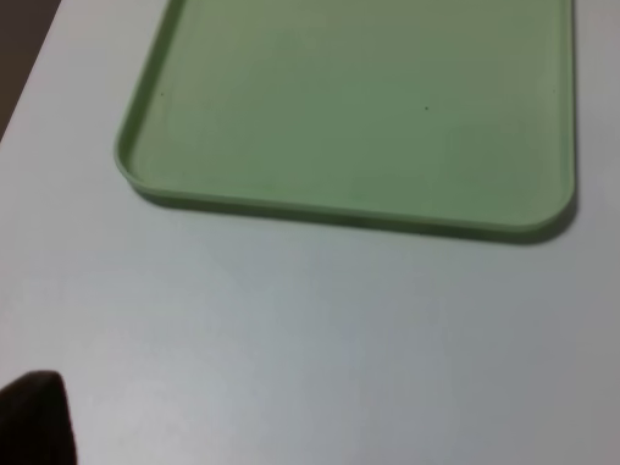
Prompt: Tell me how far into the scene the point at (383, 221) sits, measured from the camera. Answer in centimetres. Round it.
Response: 41

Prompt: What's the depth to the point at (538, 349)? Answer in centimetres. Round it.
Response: 37

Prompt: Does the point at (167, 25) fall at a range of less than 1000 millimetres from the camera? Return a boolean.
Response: True

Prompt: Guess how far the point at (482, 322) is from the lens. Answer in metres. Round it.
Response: 0.38

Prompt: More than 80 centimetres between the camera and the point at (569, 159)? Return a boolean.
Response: False

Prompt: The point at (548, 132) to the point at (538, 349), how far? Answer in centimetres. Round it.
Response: 14

